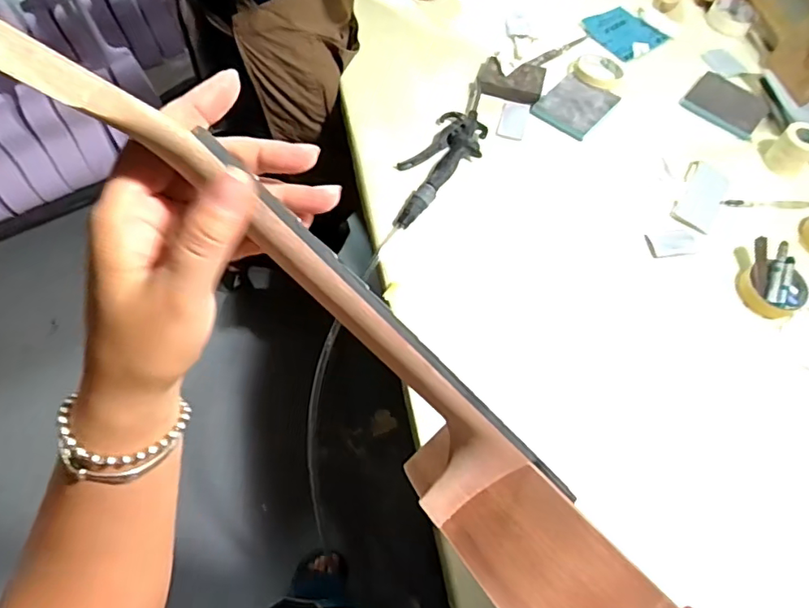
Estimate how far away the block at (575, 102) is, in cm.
88.0
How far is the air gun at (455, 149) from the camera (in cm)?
82.1
